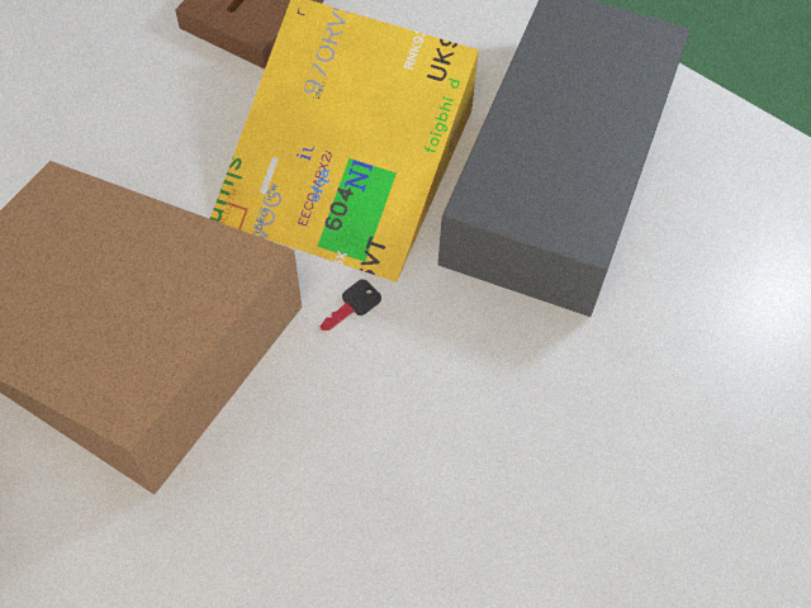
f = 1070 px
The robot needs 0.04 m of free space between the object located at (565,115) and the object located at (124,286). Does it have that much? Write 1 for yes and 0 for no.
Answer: 1
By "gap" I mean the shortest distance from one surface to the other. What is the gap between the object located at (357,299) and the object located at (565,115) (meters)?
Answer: 0.04
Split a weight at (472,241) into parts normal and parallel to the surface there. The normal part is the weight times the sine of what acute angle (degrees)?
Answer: 0
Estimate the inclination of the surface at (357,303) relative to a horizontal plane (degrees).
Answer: 2
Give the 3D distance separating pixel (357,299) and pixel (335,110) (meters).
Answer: 0.12
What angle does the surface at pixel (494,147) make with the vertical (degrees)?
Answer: 90
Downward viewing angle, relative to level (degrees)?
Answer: 61
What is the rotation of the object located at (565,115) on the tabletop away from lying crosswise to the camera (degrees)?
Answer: 69
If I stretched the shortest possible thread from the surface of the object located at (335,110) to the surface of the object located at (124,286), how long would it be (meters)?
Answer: 0.02
